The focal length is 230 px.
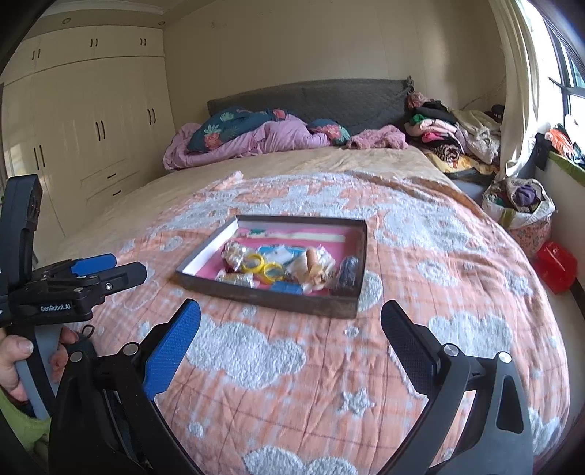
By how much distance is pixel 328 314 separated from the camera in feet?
0.94

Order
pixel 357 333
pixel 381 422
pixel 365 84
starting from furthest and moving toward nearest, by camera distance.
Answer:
pixel 365 84 > pixel 357 333 > pixel 381 422

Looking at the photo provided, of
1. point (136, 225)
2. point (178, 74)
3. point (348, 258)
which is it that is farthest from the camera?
point (178, 74)

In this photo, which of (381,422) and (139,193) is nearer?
(381,422)

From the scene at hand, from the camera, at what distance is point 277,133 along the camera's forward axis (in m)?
1.49

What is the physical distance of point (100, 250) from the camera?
0.56 m

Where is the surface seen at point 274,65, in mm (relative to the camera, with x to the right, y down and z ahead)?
(-175, -1863, 1863)

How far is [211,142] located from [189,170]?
266mm

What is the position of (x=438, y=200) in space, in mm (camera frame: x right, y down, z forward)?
(437, -116, 551)

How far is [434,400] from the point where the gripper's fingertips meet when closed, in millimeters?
96

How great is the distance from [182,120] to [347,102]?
2128 millimetres

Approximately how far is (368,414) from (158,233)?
60.6 cm

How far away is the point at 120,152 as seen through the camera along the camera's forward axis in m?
1.81

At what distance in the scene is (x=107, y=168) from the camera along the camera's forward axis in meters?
1.69

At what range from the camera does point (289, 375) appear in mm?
227

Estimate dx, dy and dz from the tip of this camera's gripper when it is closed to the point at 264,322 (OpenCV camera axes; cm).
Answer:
(-3.7, 7.8, 16.8)

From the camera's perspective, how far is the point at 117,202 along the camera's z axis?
3.712 ft

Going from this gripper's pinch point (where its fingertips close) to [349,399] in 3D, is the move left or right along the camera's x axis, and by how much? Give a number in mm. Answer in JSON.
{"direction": "right", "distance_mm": 60}

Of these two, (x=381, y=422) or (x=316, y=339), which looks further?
(x=316, y=339)

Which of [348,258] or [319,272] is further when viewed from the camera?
[348,258]

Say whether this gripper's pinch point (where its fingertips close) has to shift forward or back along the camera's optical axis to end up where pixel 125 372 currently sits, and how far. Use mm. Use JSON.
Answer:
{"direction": "back", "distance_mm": 78}

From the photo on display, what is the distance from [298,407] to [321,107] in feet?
7.17

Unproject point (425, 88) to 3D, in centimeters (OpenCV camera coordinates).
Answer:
(133.4, -149.0, 153.4)

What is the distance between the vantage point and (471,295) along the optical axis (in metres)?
0.26

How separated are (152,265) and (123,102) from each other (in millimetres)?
2546

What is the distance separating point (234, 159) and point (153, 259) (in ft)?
4.15

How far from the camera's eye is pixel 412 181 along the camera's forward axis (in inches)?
28.55
